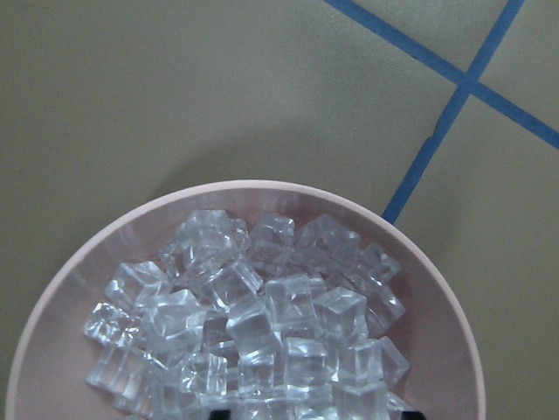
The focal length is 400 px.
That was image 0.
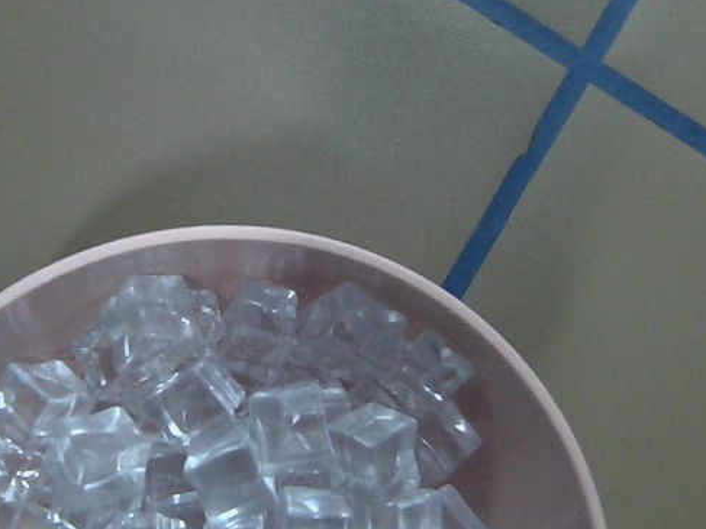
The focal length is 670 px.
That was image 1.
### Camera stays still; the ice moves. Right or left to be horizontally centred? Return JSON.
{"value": "right"}

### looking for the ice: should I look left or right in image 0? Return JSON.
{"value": "left"}

